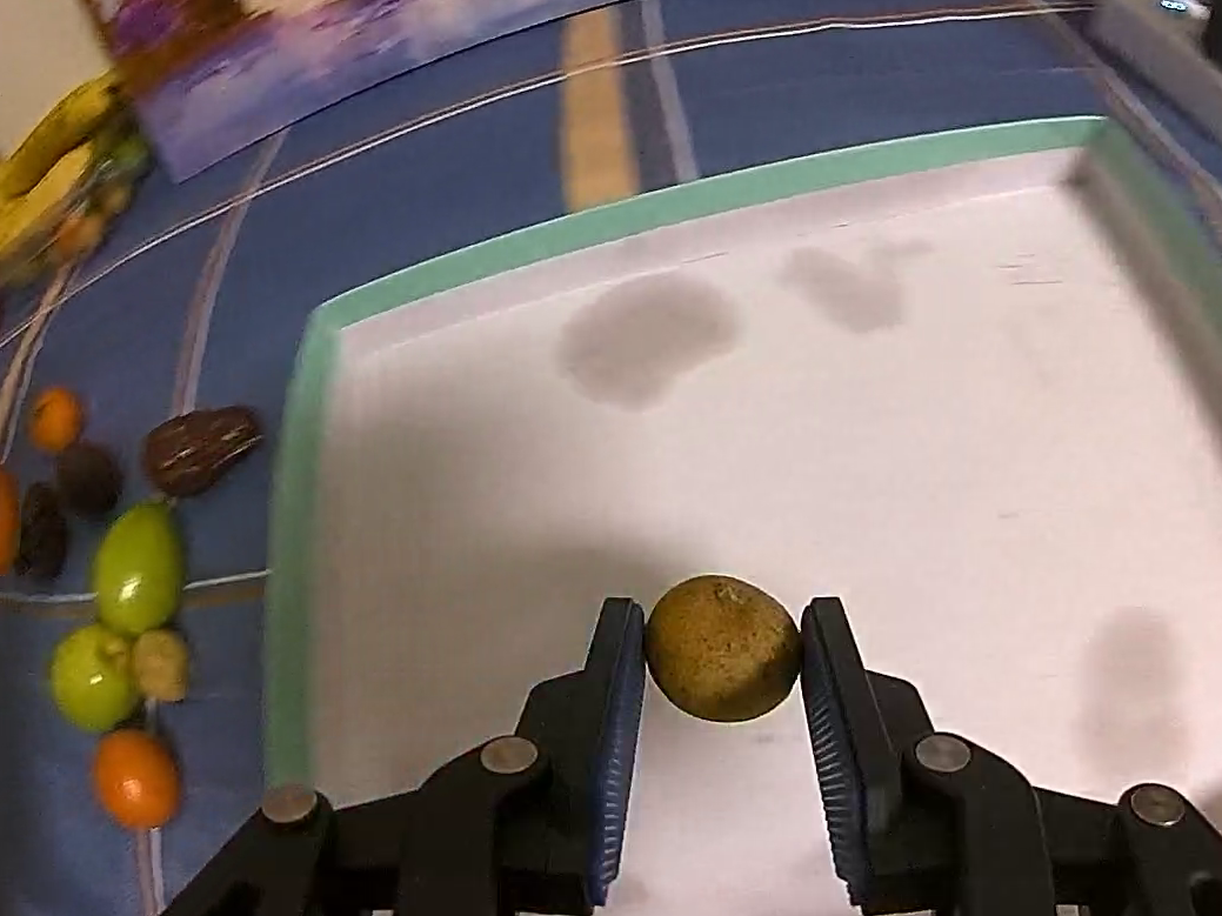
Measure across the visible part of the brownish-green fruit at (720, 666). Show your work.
Actual size ≈ 2.4 cm
Edges: (715, 722), (729, 576)
Size in pixels = √((729 - 715)² + (722 - 576)²) = 147 px
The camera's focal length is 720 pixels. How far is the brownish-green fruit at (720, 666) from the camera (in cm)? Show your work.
Depth = focal length × actual size / size in pixels = 720 × 2.4 / 147 = 11.8 cm
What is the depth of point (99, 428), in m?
0.265
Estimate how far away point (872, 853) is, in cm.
6.5
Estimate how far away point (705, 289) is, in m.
0.232
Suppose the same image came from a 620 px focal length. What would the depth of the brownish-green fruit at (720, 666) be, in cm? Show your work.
Depth = focal length × actual size / size in pixels = 620 × 2.4 / 147 = 10.1 cm
